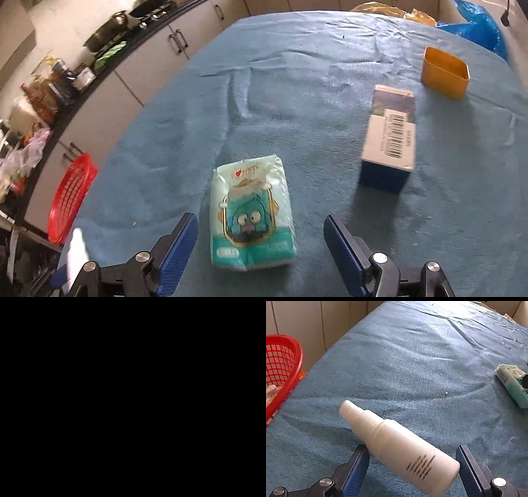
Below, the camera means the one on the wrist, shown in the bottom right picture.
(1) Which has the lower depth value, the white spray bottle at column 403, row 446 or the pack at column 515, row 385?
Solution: It looks like the white spray bottle is nearer.
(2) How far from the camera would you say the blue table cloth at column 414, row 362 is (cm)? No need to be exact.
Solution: I'd say 22 cm.
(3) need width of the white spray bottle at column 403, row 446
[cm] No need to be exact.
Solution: Approximately 3 cm.
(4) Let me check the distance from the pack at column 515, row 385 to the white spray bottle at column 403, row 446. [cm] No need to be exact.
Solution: Roughly 19 cm.
